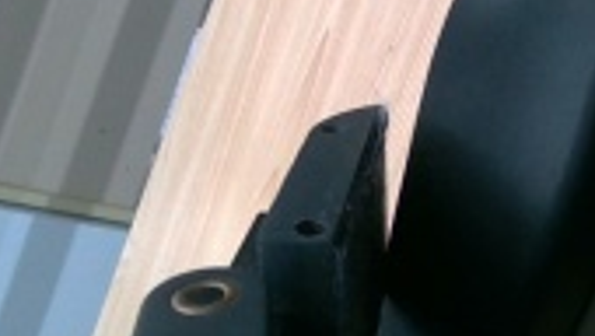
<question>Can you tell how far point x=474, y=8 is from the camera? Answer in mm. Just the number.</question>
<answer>80</answer>
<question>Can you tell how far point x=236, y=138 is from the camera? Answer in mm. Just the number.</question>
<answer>438</answer>
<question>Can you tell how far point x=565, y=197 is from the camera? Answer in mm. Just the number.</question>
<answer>65</answer>
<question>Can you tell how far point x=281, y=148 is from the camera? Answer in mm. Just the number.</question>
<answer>381</answer>
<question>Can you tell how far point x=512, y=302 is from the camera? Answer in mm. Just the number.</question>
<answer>69</answer>
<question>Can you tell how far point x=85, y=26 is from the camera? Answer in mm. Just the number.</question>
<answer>1456</answer>
